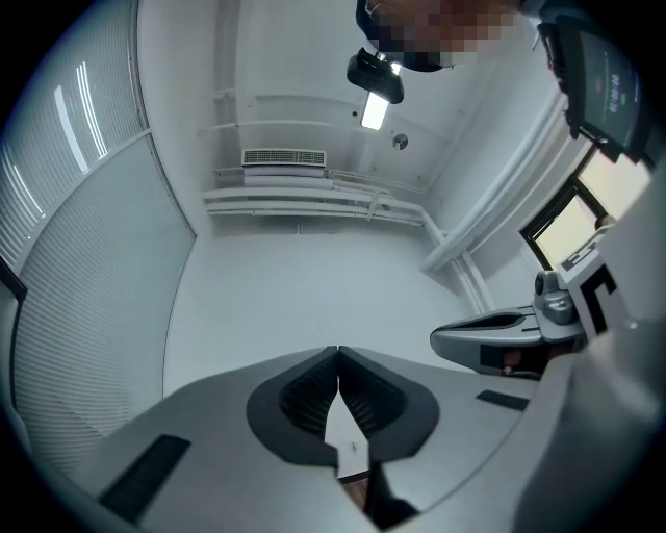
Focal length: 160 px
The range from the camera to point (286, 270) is one hundred sixty-three centimetres.
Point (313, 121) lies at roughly one hundred twenty-nine centimetres from the camera.
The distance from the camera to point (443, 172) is one hundred eighty-nine centimetres.
